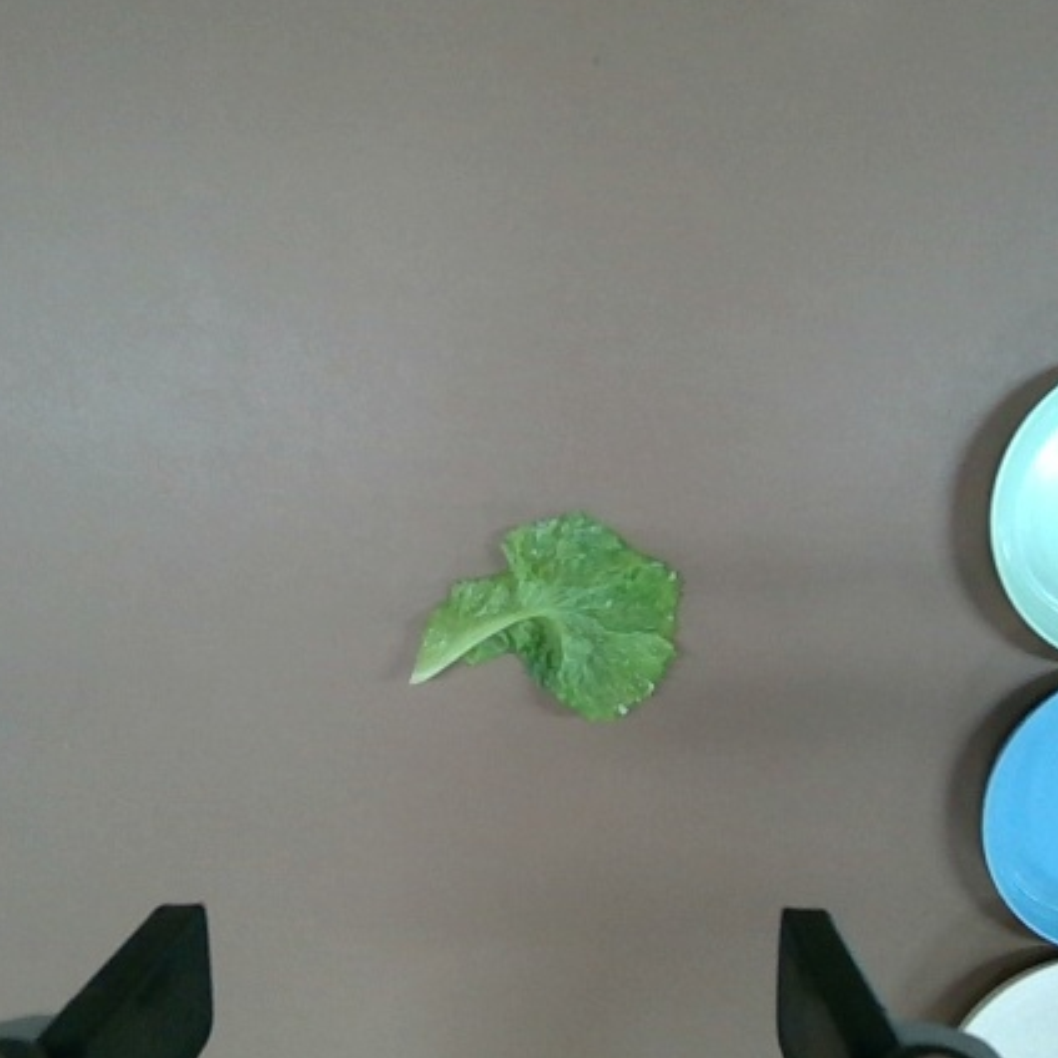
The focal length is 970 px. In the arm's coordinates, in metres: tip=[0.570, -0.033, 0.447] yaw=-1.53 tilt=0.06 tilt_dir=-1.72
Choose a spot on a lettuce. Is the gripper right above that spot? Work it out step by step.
Lettuce: pixel (582, 607)
Where the gripper would land: (497, 632)
Offset right in the picture ~ 0.053 m
Offset up in the picture ~ 0.014 m
Picture right, in the arm's axes = (cos(yaw), sin(yaw)) = (cos(-1.53), sin(-1.53)) = (0.041, -0.999)
Picture up, in the arm's axes = (-sin(yaw), cos(yaw)) = (0.999, 0.041)
Move = offset right * picture right + offset up * picture up = 0.053 * (0.041, -0.999) + 0.014 * (0.999, 0.041) = (0.016, -0.052) m
Goal = tip + move = (0.570, -0.033) + (0.016, -0.052) = (0.586, -0.085) m
Length of the move = sqrt(0.016**2 + (-0.052)**2) = 0.054 m
Lined up (within 0.02 m)? 0.054 >= 0.02, so no
